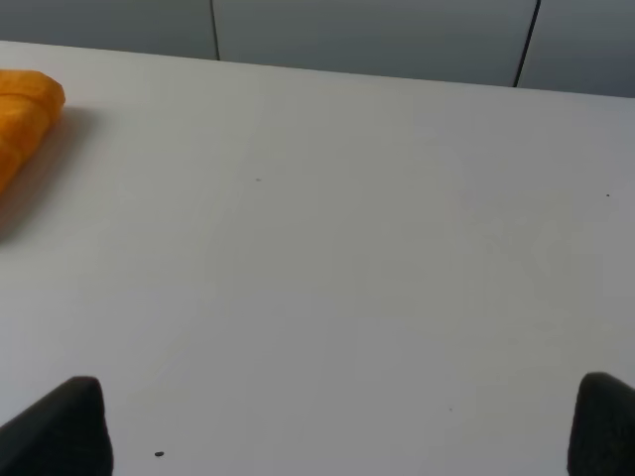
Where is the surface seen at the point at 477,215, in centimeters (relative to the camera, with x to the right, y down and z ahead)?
(13.1, -2.0, 50.1)

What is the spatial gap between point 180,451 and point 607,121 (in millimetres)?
493

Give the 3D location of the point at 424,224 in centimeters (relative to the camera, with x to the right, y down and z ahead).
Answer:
(8.5, -1.2, 49.2)

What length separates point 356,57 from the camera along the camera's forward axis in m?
0.727

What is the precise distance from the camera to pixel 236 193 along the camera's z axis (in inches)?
19.72

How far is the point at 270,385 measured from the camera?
0.389 m

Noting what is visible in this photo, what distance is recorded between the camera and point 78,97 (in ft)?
1.909

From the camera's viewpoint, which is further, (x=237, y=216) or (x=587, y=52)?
(x=587, y=52)

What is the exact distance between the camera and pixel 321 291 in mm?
440

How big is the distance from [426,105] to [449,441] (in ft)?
1.121

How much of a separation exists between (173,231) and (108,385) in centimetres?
13.1

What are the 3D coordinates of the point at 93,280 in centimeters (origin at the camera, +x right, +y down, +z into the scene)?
(-16.2, 2.9, 43.6)

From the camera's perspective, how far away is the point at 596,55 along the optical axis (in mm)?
689

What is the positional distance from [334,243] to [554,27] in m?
0.395

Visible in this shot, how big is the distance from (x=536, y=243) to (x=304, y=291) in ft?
0.631

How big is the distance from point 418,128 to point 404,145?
0.098 feet

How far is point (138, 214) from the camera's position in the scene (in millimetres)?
479

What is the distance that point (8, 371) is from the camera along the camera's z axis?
0.387m

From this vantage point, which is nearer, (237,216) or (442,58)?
(237,216)

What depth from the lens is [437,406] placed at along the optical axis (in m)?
0.386

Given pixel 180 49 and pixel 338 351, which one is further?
pixel 180 49
